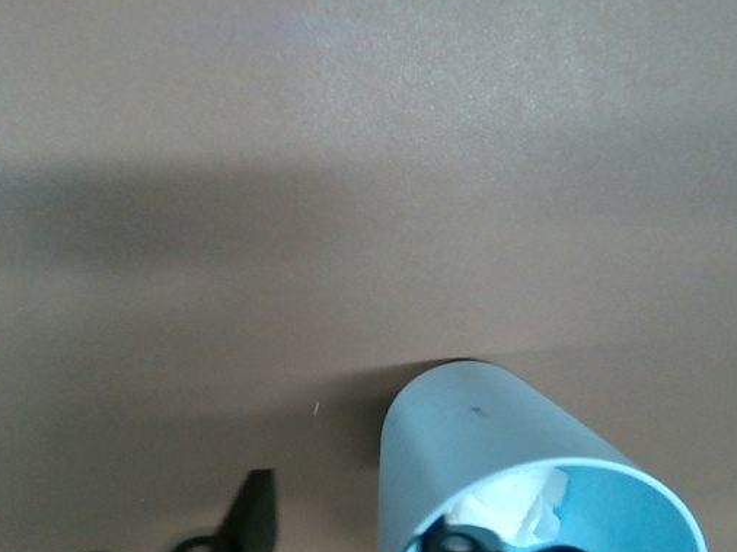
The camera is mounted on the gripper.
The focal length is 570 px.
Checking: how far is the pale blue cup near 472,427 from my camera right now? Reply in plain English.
Approximately 14.2cm.
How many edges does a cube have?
A cube has 12 edges.
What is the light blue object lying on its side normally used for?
It is normally used for holding drinks.
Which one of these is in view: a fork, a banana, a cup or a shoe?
Cup
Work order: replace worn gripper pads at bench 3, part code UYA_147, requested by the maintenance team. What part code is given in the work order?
The part code is UYA_147.
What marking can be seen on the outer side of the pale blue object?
There is a small dark smudge on its otherwise plain side.
